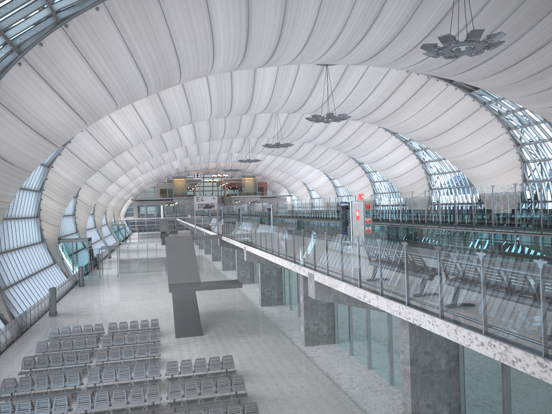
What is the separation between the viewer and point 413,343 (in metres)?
13.4

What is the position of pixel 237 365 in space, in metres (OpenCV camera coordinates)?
(-1.64, 6.76, 20.34)

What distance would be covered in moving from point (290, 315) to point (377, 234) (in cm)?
1221

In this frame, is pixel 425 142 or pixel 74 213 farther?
pixel 74 213

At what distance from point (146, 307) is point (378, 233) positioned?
19892 mm

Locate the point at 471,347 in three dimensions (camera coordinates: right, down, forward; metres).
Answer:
(2.61, 1.87, 6.38)

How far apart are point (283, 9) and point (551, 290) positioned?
23.8 metres

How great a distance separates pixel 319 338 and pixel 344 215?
715cm

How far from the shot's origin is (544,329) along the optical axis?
5134 millimetres

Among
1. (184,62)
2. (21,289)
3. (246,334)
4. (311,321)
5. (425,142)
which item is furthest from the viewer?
(425,142)

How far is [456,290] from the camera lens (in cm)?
664

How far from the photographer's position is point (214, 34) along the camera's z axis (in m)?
26.0

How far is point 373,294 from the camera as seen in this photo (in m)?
9.25

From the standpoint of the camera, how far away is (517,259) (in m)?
5.50

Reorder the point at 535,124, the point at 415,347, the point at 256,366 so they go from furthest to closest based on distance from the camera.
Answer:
the point at 535,124
the point at 256,366
the point at 415,347

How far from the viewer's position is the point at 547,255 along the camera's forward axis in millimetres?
11037

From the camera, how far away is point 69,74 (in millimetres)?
23680

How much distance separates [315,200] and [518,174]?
32064 millimetres

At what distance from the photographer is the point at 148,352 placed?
74.4 ft

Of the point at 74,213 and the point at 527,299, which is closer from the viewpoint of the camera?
the point at 527,299

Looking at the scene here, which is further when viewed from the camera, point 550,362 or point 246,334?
point 246,334

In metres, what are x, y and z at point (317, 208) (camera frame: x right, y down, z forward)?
(2.74, 0.12, 31.33)

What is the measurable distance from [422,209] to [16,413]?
627 inches
